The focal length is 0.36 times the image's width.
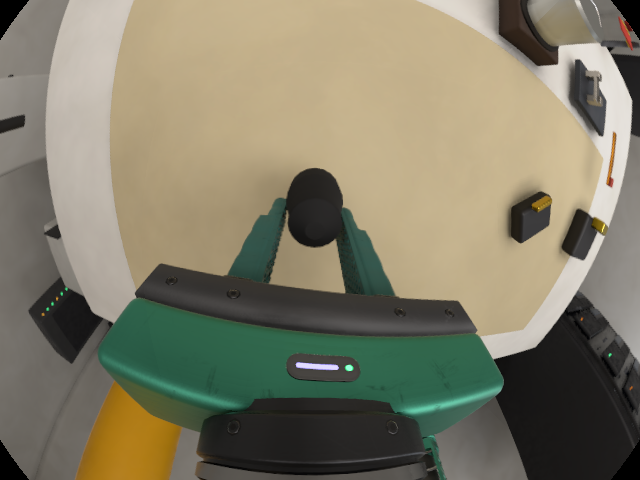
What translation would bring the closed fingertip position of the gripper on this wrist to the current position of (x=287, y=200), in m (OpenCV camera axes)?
(-0.018, -0.008, -0.031)

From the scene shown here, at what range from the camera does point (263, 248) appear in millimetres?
118

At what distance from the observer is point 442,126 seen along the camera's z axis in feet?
0.816

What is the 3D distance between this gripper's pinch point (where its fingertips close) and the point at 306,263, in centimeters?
14.8

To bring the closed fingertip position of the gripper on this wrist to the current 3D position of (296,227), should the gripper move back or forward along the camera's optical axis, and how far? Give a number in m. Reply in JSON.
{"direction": "back", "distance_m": 0.064}

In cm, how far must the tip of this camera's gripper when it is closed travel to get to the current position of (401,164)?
15.4

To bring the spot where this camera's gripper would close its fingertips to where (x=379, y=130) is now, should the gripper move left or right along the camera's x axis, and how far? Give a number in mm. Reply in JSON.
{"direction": "right", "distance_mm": 82}

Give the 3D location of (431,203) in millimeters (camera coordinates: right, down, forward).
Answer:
(162, -53, 301)

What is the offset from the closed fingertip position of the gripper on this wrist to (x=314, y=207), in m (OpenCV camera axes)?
(0.004, 0.003, -0.069)

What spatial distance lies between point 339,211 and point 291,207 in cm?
3.2

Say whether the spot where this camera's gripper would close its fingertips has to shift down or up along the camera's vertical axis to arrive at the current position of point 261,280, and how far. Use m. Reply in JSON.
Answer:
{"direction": "down", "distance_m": 0.041}

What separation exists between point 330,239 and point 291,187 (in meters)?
0.058

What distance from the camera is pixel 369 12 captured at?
0.177 metres

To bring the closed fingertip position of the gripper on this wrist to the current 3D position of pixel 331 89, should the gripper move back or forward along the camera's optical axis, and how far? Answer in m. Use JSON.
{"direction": "forward", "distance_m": 0.024}

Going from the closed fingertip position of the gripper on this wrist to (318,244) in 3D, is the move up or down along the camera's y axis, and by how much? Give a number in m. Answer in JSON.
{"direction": "down", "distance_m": 0.026}

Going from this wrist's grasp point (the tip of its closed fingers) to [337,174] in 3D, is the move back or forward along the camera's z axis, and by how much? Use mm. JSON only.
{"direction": "forward", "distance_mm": 74}

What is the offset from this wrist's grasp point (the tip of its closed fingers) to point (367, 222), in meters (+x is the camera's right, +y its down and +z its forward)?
(0.074, -0.001, 0.106)

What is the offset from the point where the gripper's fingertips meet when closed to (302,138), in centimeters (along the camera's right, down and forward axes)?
(-1.4, -10.1, 5.2)

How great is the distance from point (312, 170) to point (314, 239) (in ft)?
0.257

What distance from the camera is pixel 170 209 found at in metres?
0.294
